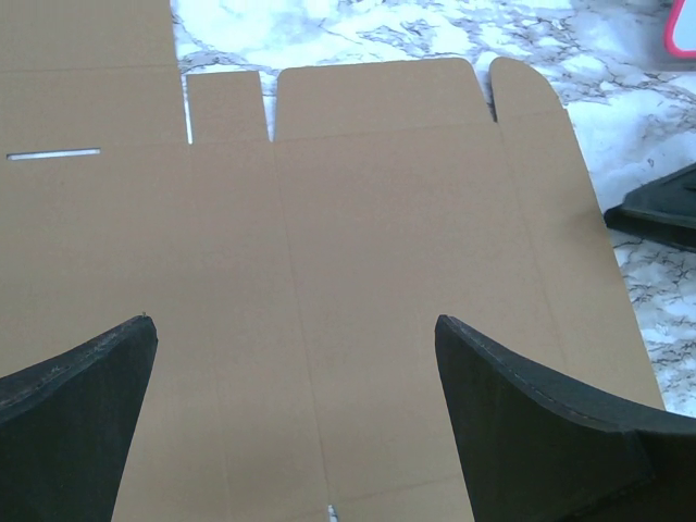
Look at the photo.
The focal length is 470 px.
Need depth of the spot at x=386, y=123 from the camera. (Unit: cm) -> 37.3
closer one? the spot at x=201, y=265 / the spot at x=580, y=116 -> spot at x=201, y=265
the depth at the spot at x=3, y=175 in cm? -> 29.8
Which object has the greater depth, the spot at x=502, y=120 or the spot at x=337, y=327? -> spot at x=502, y=120
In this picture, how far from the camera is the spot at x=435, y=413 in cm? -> 31.8
